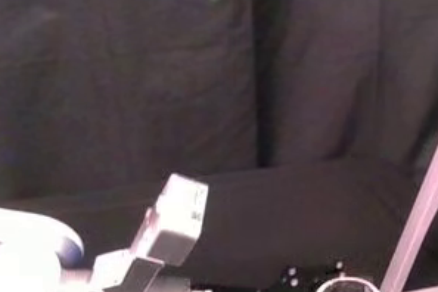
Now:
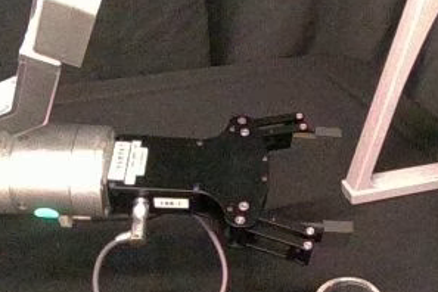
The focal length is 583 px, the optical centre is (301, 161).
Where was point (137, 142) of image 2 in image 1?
[209, 291]
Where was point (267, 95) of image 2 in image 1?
[308, 201]
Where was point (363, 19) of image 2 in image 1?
[396, 128]
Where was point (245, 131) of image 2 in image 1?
[294, 282]
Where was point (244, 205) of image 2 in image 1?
out of view
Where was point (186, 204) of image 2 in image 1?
out of view
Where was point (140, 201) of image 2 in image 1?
out of view
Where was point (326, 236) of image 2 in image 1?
out of view
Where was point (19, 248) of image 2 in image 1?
out of view
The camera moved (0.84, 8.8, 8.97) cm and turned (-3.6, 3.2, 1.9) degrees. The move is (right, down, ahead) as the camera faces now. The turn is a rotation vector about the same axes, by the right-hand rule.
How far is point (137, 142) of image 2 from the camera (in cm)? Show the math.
In image 1: (209, 291)
Lens distortion: small
Corrected for the turn = (209, 291) rotated by (3.6, -3.2, -1.9) degrees = (180, 258)
Parallax in y = 258 − 142 = 116 px
Pixels from centre = 258 − 161 = 97 px
Depth = (focal length × move down − pixels from centre × move ahead) ÷ parallax = (583 × 8.8 − 97 × 8.97) ÷ 116 = (5130.4 − 870.09) ÷ 116 = 4260.31 ÷ 116 = 36.7 cm
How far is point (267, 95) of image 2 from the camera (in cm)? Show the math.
In image 1: (308, 201)
Lens distortion: small
Corrected for the turn = (308, 201) rotated by (3.6, -3.2, -1.9) degrees = (276, 165)
Parallax in y = 165 − 95 = 70 px
Pixels from centre = 165 − 161 = 4 px
Depth = (focal length × move down − pixels from centre × move ahead) ÷ parallax = (583 × 8.8 − 4 × 8.97) ÷ 70 = (5130.4 − 35.88) ÷ 70 = 5094.52 ÷ 70 = 72.8 cm
